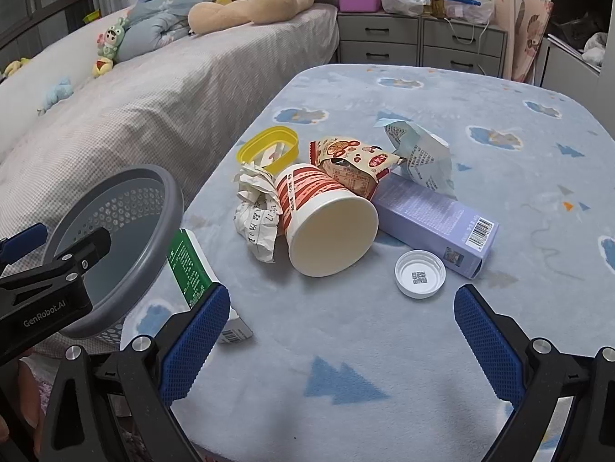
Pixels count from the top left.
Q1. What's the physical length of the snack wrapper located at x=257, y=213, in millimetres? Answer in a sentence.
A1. The length of the snack wrapper located at x=257, y=213 is about 73 millimetres.

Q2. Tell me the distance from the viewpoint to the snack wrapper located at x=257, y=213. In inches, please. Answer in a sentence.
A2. Measured from the camera, the snack wrapper located at x=257, y=213 is 8 inches away.

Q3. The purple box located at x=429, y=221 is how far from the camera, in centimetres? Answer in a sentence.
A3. The camera is separated from the purple box located at x=429, y=221 by 22 centimetres.

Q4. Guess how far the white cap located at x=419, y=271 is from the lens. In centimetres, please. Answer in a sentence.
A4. The estimated depth of the white cap located at x=419, y=271 from the camera is 22 centimetres.

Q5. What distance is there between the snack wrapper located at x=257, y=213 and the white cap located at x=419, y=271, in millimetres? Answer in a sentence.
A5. In the real scene, the snack wrapper located at x=257, y=213 and the white cap located at x=419, y=271 are separated by 138 millimetres, point to point.

